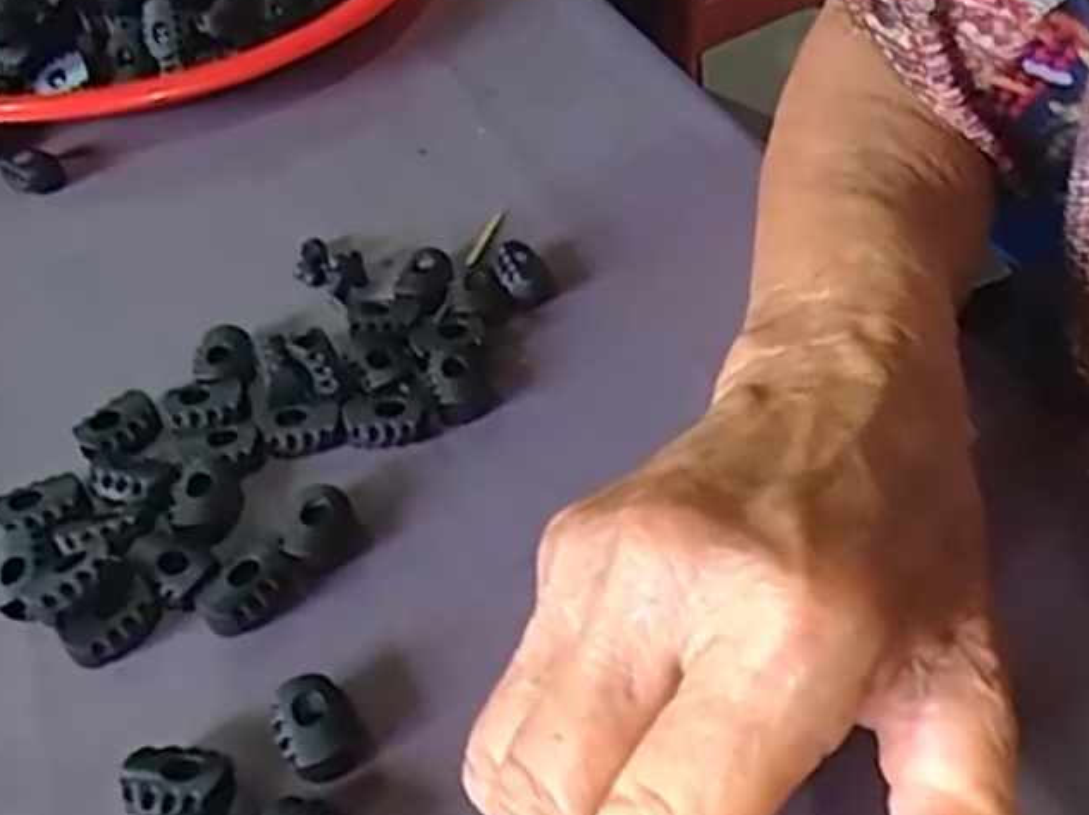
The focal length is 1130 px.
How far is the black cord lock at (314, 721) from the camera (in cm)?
24.3
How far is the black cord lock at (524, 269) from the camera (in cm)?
34.8
